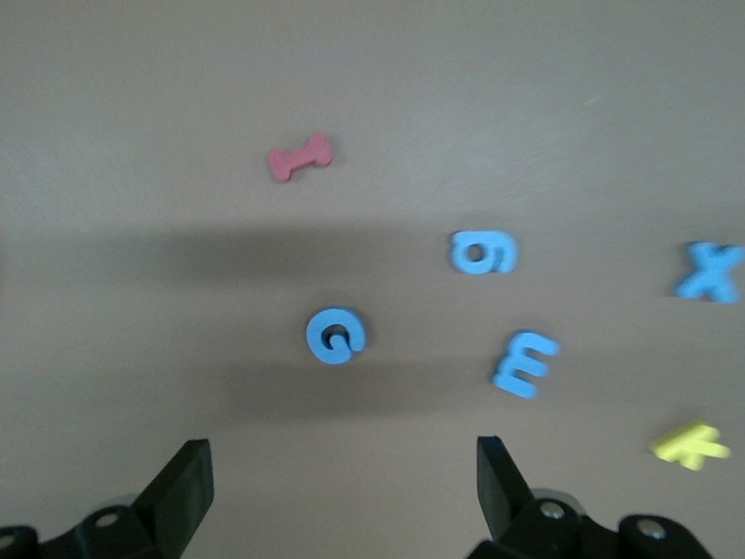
How far left or right should I steer the arm to line up with the yellow letter? Tell me briefly. Roughly 8 inches right for the yellow letter.
What's the forward offset of the yellow letter from the fingertips along the tool axis? Tell me briefly. Approximately 3 inches.
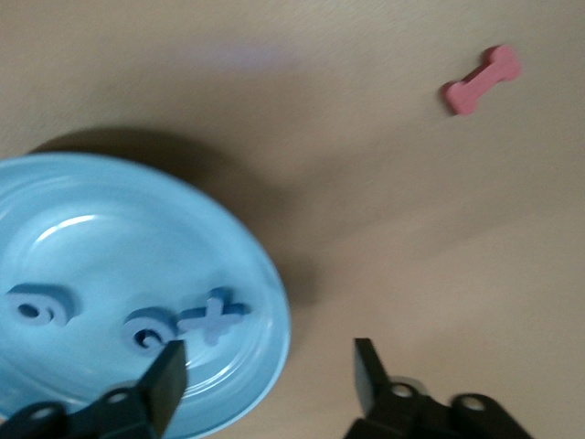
How far left or right should I steer the arm to line up with the dark red letter? Tell me briefly. Roughly 4 inches right for the dark red letter.
